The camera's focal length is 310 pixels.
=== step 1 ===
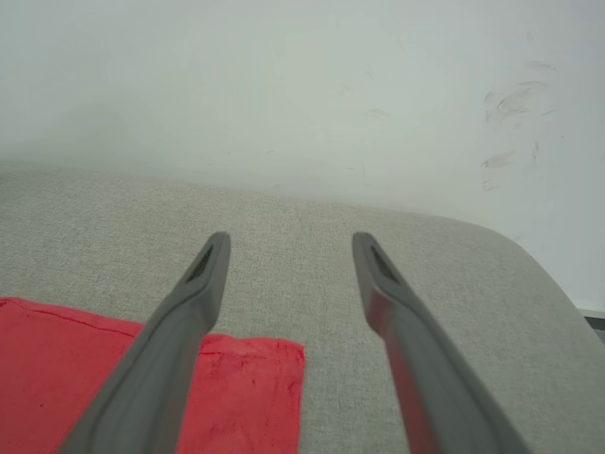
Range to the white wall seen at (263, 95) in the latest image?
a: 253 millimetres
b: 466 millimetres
b: 466 millimetres

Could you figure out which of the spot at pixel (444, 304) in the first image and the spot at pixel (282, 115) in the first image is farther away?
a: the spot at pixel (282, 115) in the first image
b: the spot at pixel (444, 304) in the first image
a: the spot at pixel (282, 115) in the first image

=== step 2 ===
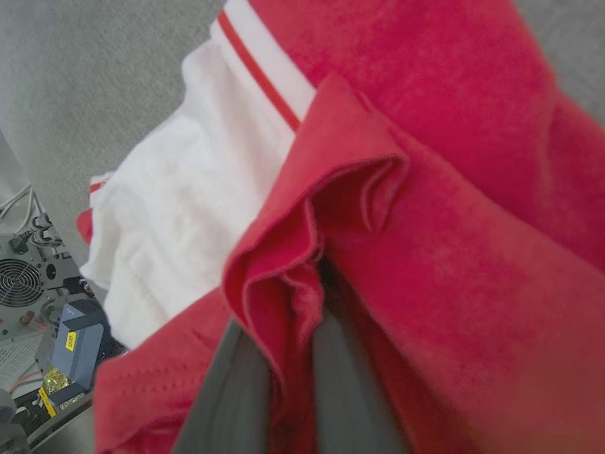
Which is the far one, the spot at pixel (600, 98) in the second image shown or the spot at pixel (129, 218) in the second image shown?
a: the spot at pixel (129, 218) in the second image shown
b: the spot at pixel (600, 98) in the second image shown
a: the spot at pixel (129, 218) in the second image shown

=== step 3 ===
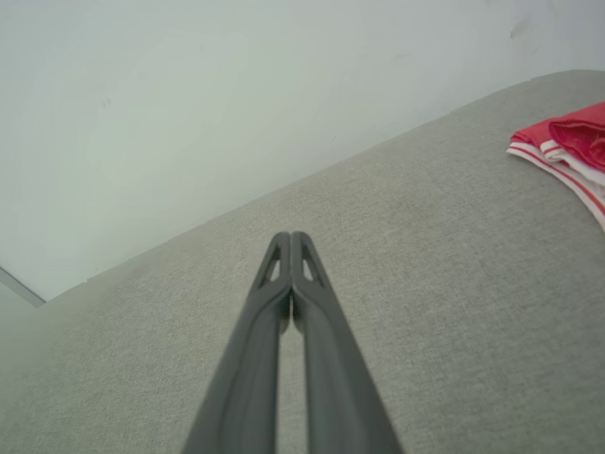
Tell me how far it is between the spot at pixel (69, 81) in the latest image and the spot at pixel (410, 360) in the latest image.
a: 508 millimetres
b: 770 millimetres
b: 770 millimetres

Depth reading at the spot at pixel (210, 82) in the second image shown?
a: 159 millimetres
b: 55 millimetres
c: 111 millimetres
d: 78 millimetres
c: 111 millimetres

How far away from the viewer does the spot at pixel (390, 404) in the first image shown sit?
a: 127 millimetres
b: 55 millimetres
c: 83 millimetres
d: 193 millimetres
d: 193 millimetres

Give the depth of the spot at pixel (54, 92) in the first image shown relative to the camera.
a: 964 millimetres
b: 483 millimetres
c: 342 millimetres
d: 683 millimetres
b: 483 millimetres

